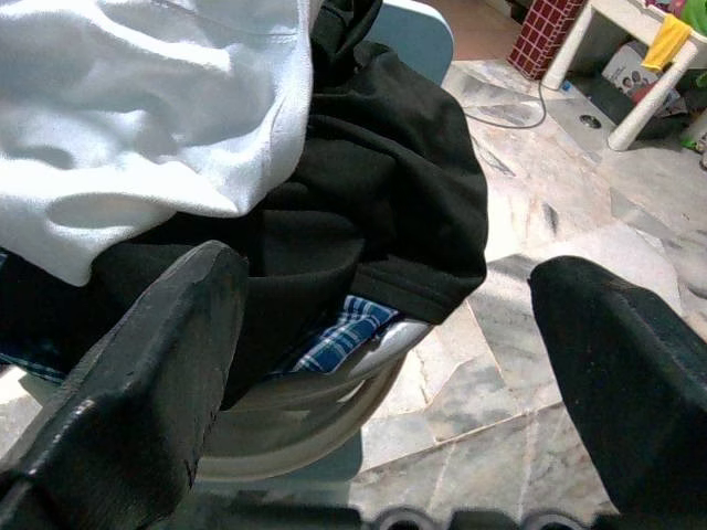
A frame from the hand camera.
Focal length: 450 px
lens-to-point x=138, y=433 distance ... 58 mm
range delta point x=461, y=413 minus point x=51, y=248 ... 698 mm
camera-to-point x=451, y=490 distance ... 766 mm
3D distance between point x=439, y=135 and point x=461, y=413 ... 676 mm
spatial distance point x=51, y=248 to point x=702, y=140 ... 2003 mm
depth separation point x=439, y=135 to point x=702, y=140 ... 1271 mm
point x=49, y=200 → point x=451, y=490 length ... 792 mm
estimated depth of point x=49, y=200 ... 149 mm
